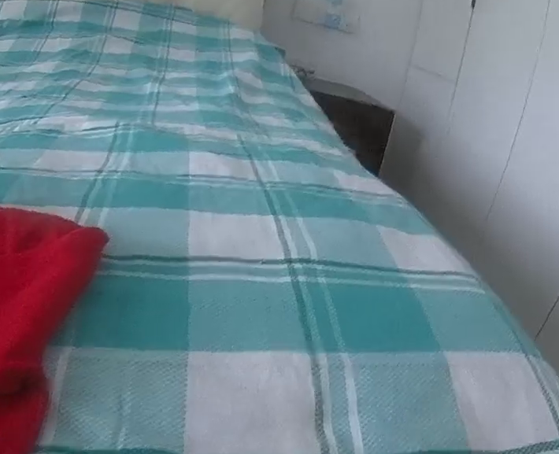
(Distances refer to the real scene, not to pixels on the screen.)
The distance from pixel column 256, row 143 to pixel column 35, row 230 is 0.395 meters.
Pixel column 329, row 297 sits 0.348 meters from the camera.
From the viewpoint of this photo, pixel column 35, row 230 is 0.334 meters away.
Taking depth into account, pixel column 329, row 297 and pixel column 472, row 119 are 1.343 meters apart.
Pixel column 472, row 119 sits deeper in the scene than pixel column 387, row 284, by 1.102 meters.
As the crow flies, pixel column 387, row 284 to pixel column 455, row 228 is 1.248 meters.
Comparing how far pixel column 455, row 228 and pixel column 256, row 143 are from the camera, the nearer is pixel column 256, row 143.
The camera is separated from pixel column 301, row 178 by 0.560 meters.
